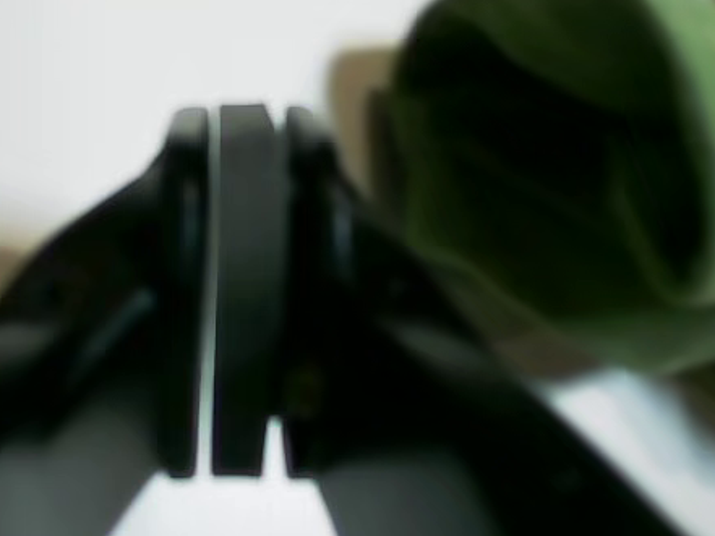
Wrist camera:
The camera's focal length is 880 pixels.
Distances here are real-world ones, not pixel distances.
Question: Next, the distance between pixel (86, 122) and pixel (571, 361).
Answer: 0.103 metres

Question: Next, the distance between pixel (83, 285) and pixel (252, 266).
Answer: 0.019 metres

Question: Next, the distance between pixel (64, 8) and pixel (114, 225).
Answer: 0.079 metres

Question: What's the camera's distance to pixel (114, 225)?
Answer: 0.089 metres

